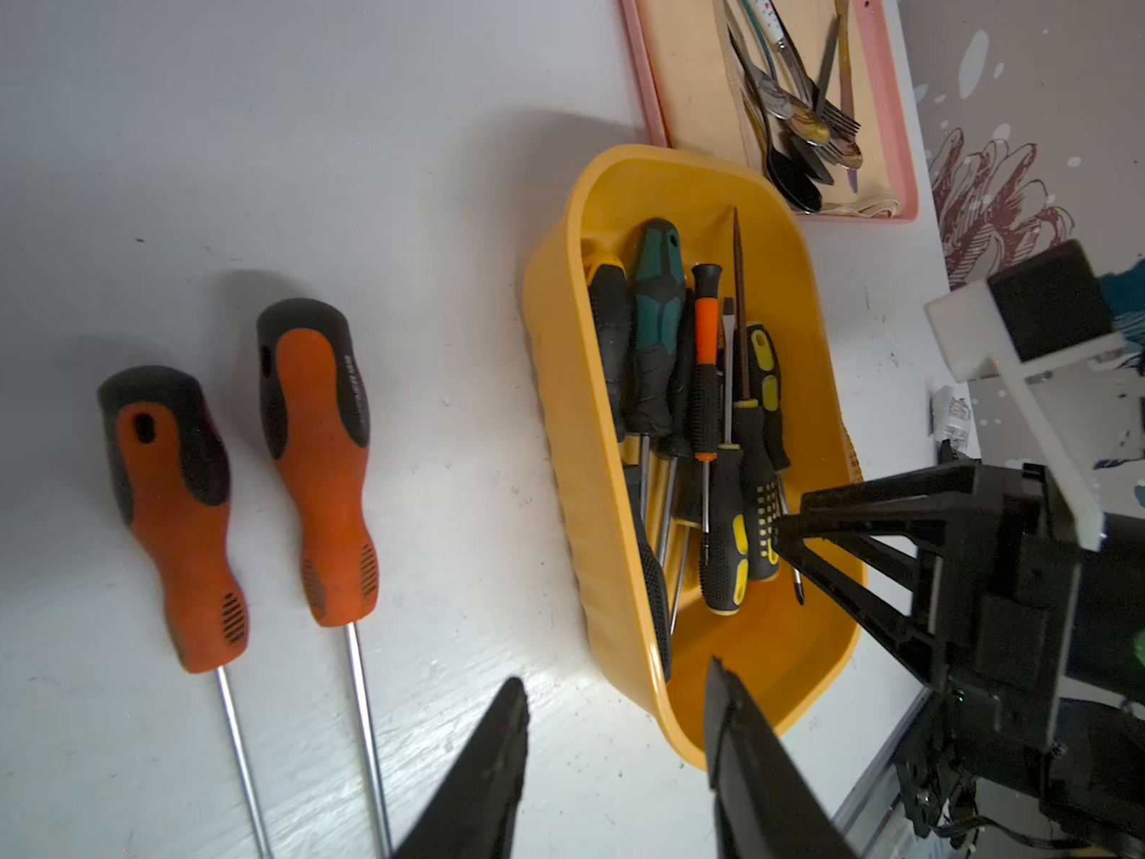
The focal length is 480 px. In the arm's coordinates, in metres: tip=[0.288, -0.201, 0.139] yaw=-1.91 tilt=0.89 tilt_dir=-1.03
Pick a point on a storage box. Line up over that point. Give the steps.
Storage box: pixel (781, 642)
Going straight down, the gripper lands at: (426, 604)
Error right in the image: about 0.176 m
Error up in the image: about -0.032 m
Image right, in the arm's axes = (cos(yaw), sin(yaw)) = (cos(-1.91), sin(-1.91)) = (-0.333, -0.943)
Image up, in the arm's axes = (-sin(yaw), cos(yaw)) = (0.943, -0.333)
Move = error right * image right + error up * image up = 0.176 * (-0.333, -0.943) + (-0.032) * (0.943, -0.333) = (-0.089, -0.155) m
Target = tip + move = (0.288, -0.201) + (-0.089, -0.155) = (0.199, -0.356) m
Distance to move = sqrt((-0.089)^2 + (-0.155)^2) = 0.179 m
Lined up before moving (within 0.02 m)? 0.179 >= 0.02, so no
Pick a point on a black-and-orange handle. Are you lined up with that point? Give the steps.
Black-and-orange handle: pixel (313, 404)
Going straight down, the gripper lands at: (426, 604)
Error right in the image: about -0.047 m
Error up in the image: about 0.064 m
Image right, in the arm's axes = (cos(yaw), sin(yaw)) = (cos(-1.91), sin(-1.91)) = (-0.333, -0.943)
Image up, in the arm's axes = (-sin(yaw), cos(yaw)) = (0.943, -0.333)
Move = error right * image right + error up * image up = -0.047 * (-0.333, -0.943) + 0.064 * (0.943, -0.333) = (0.076, 0.023) m
Target = tip + move = (0.288, -0.201) + (0.076, 0.023) = (0.364, -0.178) m
Distance to move = sqrt(0.076^2 + 0.023^2) = 0.079 m
Lined up (within 0.02 m)? 0.079 >= 0.02, so no
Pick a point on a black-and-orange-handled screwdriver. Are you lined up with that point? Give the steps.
Black-and-orange-handled screwdriver: pixel (165, 452)
Going straight down, the gripper lands at: (426, 604)
Error right in the image: about -0.080 m
Error up in the image: about 0.048 m
Image right, in the arm's axes = (cos(yaw), sin(yaw)) = (cos(-1.91), sin(-1.91)) = (-0.333, -0.943)
Image up, in the arm's axes = (-sin(yaw), cos(yaw)) = (0.943, -0.333)
Move = error right * image right + error up * image up = -0.080 * (-0.333, -0.943) + 0.048 * (0.943, -0.333) = (0.072, 0.059) m
Target = tip + move = (0.288, -0.201) + (0.072, 0.059) = (0.360, -0.142) m
Distance to move = sqrt(0.072^2 + 0.059^2) = 0.093 m
Lined up (within 0.02 m)? 0.093 >= 0.02, so no
